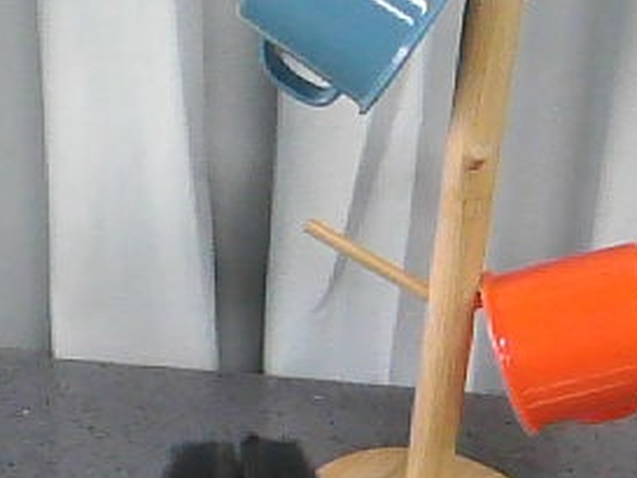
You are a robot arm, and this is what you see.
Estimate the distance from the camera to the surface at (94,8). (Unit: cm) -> 60.8
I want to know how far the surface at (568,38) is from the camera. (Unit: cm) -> 62.9
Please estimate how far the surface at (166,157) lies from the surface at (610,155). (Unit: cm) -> 24.1
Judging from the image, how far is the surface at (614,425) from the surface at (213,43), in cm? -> 31.6
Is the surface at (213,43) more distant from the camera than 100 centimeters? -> no
